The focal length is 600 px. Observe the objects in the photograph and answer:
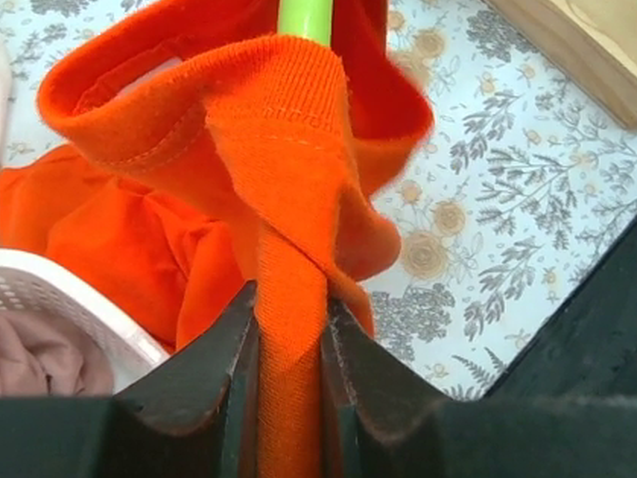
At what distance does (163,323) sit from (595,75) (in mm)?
439

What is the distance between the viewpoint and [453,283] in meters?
0.489

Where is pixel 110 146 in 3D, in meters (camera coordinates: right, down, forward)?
(-0.055, -0.024, 0.153)

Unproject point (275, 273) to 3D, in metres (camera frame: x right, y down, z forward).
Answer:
(-0.008, 0.006, 0.110)

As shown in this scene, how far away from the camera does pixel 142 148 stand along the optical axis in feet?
0.493

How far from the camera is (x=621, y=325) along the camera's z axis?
0.505 m

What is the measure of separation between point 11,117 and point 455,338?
0.395 metres

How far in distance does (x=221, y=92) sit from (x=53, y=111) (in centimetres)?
6.7

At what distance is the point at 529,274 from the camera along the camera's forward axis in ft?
1.650

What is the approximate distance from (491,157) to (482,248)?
86 millimetres

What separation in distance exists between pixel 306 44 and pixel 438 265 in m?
0.393

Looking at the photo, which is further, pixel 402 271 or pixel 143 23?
pixel 402 271

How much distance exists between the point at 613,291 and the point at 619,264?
0.087 ft

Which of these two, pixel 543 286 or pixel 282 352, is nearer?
pixel 282 352

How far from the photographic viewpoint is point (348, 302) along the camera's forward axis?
12.4 centimetres

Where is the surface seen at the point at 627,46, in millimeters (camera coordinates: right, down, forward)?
(304, -190, 589)

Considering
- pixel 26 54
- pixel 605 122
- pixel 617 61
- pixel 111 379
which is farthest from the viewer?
pixel 605 122

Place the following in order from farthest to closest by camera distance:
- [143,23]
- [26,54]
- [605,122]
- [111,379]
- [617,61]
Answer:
[605,122] > [617,61] > [26,54] > [111,379] > [143,23]

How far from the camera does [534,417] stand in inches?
1.33

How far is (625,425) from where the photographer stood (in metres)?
0.034

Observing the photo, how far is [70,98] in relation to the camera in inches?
6.60

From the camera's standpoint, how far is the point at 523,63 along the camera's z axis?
1.862 feet

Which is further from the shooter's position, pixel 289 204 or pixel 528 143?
pixel 528 143
